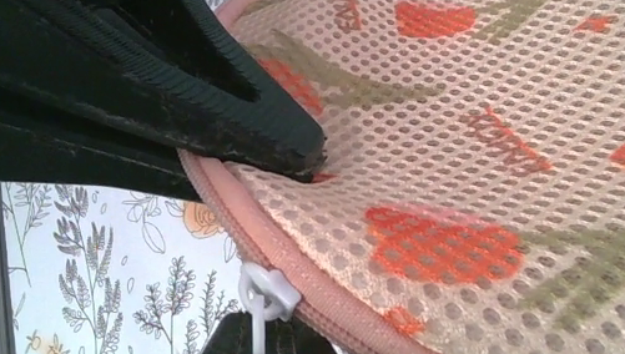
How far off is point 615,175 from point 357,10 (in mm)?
67

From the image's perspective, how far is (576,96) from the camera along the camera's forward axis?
0.11m

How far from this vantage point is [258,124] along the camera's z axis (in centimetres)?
9.3

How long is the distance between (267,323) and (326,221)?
17 millimetres

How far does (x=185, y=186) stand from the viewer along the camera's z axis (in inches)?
3.71

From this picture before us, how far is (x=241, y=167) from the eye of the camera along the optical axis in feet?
0.31

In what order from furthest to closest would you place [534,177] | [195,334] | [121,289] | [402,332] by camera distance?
1. [121,289]
2. [195,334]
3. [534,177]
4. [402,332]

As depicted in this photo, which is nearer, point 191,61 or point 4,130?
point 4,130

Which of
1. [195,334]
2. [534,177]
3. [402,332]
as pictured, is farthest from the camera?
[195,334]

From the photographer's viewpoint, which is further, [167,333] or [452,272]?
[167,333]

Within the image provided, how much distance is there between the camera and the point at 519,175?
96 mm

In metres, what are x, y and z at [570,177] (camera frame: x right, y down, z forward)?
(0.043, 0.000, 0.095)

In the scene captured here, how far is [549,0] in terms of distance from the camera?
12.9cm

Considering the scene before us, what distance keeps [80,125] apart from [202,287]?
15.0 cm

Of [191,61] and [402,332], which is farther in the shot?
[191,61]

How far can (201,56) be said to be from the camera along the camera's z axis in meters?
0.11

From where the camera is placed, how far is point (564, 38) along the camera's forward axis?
0.397 feet

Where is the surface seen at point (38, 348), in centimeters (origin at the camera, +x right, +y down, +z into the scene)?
(-13.1, 8.2, 24.7)

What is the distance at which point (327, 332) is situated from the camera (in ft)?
0.25

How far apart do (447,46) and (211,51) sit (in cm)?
5.5

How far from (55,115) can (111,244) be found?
0.18 metres

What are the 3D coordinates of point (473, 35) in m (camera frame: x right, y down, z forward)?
(0.037, -0.033, 0.126)

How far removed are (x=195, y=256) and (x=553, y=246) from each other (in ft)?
0.59
